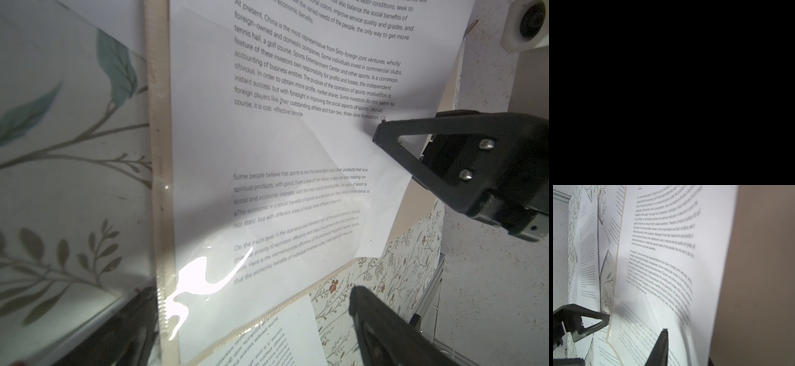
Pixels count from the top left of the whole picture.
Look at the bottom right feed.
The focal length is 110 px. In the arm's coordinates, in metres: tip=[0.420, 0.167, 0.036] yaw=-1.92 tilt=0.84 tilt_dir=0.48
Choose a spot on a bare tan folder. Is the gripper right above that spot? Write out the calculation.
Bare tan folder: at (781, 279)
Spot straight below the gripper: (687, 331)
Error right in the picture ≈ 0.067 m
Error up in the picture ≈ 0.045 m
Picture right, in the arm's axes = (cos(yaw), sin(yaw)) = (cos(-1.92), sin(-1.92)) = (-0.342, -0.940)
Picture up, in the arm's axes = (-sin(yaw), cos(yaw)) = (0.940, -0.342)
Move = error right · picture right + error up · picture up = 0.067 · (-0.342, -0.940) + 0.045 · (0.940, -0.342) = (0.019, -0.078) m
Target = tip + move = (0.420, 0.167) + (0.019, -0.078) = (0.439, 0.089) m
Length of the move = √(0.019² + (-0.078)²) = 0.080 m
Lined up (within 0.02 m)? 0.080 ≥ 0.02, so no
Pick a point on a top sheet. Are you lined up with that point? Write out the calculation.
Top sheet: at (667, 235)
Spot straight below the gripper: (687, 331)
Error right in the picture ≈ -0.019 m
Error up in the picture ≈ 0.087 m
Picture right, in the arm's axes = (cos(yaw), sin(yaw)) = (cos(-1.92), sin(-1.92)) = (-0.342, -0.940)
Picture up, in the arm's axes = (-sin(yaw), cos(yaw)) = (0.940, -0.342)
Move = error right · picture right + error up · picture up = -0.019 · (-0.342, -0.940) + 0.087 · (0.940, -0.342) = (0.088, -0.012) m
Target = tip + move = (0.420, 0.167) + (0.088, -0.012) = (0.508, 0.155) m
Length of the move = √(0.088² + (-0.012)²) = 0.089 m
Lined up (within 0.02 m)? 0.089 ≥ 0.02, so no
